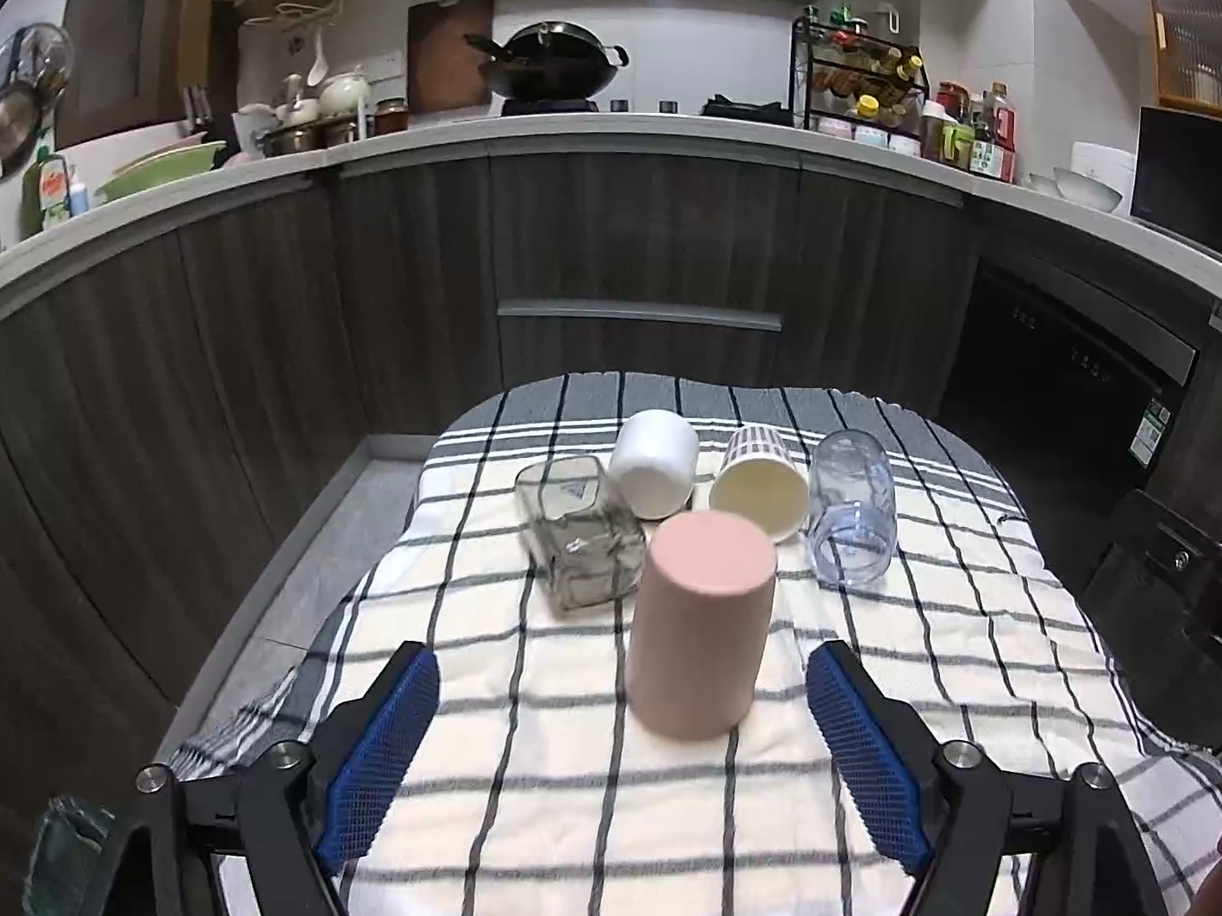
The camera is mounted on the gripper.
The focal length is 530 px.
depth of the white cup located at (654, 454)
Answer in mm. Roughly 378 millimeters from the viewpoint.
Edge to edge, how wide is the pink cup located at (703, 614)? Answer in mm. Close to 62 millimeters.
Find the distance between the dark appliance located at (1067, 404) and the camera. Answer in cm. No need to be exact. It's roughly 60 centimeters from the lens.
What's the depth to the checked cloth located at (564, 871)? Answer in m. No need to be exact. Roughly 0.20 meters.
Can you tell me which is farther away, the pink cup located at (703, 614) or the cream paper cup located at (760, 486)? The cream paper cup is deeper.
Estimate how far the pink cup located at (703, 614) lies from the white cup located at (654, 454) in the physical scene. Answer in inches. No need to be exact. I'd say 7 inches.
